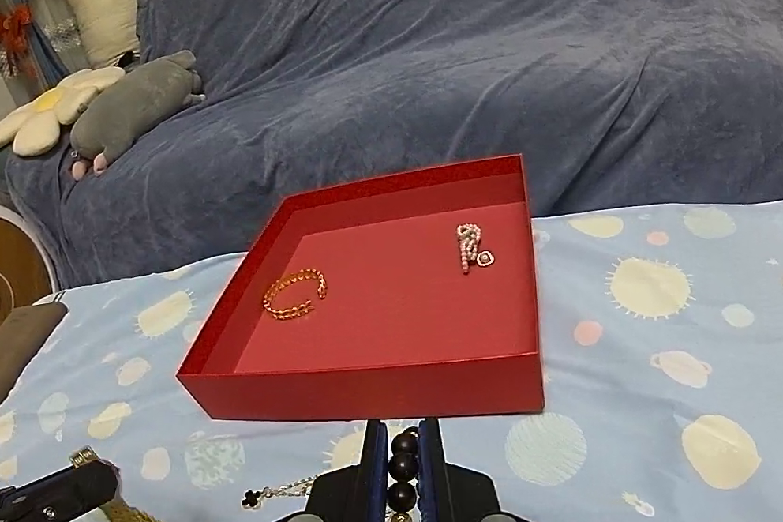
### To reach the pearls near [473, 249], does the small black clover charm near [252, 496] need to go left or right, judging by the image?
Right

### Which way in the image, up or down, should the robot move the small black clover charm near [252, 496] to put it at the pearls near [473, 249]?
Up

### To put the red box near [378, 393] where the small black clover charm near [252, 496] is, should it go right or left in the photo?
Left

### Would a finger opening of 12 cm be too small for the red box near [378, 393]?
Yes

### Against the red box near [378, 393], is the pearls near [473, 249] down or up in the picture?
Up

